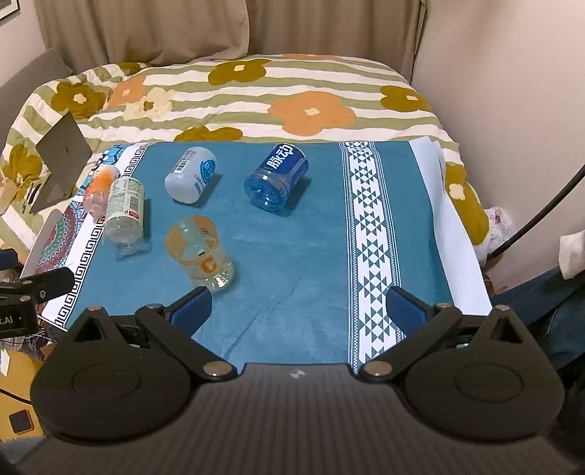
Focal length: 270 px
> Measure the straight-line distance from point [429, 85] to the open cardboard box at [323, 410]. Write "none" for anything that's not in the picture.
none
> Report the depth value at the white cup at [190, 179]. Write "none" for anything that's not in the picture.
36.3cm
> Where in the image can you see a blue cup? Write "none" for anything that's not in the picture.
[277, 183]
